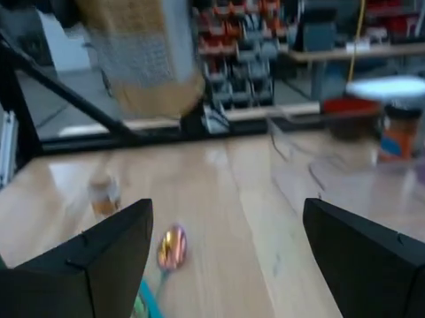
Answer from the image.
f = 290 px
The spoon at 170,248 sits 23.8cm from the gripper's fingertips.
